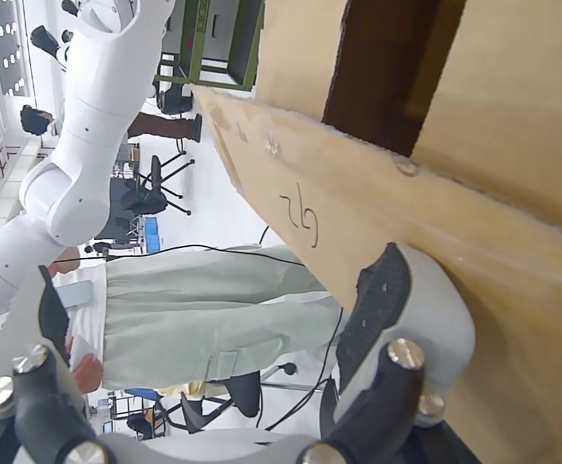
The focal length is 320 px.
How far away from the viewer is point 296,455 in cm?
6.0

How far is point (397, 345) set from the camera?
0.08 metres

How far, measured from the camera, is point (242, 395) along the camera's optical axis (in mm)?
997

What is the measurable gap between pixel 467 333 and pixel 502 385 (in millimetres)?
31

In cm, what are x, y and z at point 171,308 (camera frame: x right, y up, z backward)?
(-28.6, -19.8, -78.1)

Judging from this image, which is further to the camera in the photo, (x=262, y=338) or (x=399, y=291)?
(x=262, y=338)

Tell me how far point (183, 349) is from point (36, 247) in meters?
0.47

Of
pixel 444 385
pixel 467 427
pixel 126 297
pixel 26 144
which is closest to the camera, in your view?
pixel 444 385

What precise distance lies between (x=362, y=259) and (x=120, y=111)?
367 millimetres

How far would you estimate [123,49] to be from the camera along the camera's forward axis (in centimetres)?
33.1

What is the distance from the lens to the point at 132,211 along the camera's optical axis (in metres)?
2.98

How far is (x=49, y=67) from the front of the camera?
187.47 inches

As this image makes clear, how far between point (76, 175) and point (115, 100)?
0.12m

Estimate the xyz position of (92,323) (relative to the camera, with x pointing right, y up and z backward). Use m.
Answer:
(-0.456, -0.220, -0.688)

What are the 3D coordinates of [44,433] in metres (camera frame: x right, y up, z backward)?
(-0.047, -0.041, -0.052)

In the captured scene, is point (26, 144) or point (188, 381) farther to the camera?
point (26, 144)

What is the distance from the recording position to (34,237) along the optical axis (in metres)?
0.40

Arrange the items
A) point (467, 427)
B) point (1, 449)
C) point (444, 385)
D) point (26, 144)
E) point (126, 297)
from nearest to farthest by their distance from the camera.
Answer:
1. point (1, 449)
2. point (444, 385)
3. point (467, 427)
4. point (126, 297)
5. point (26, 144)

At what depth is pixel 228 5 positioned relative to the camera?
5.434ft

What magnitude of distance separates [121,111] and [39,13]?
641.7cm

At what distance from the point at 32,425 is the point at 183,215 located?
11.252 feet

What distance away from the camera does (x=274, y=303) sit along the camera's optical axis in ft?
3.00
